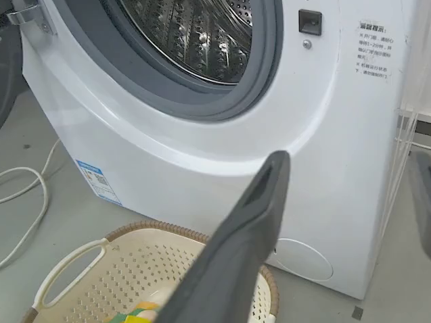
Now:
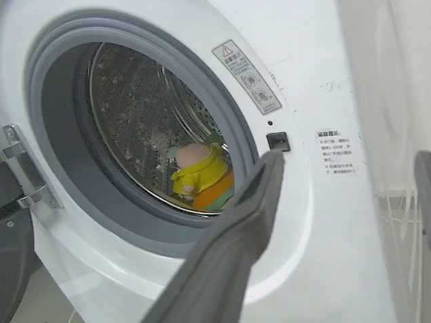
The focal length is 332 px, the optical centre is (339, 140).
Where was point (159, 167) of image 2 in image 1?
[161, 18]
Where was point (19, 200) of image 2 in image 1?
[9, 14]
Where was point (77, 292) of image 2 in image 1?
[63, 123]
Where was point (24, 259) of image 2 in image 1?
[10, 79]
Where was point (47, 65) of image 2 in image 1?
out of view
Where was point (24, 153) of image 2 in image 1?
out of view
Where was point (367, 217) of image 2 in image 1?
[381, 127]
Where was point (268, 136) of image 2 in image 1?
[301, 13]
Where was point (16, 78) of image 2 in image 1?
out of view
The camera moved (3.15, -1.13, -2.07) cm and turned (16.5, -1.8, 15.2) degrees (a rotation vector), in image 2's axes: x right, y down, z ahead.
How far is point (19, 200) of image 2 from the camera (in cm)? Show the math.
Same point in image 1: (9, 14)
Lens distortion: too large to triangulate
Estimated depth ≈ 46.6 cm
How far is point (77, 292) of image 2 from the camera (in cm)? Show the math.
Same point in image 1: (63, 123)
Lens distortion: too large to triangulate
Estimated depth ≈ 57.4 cm
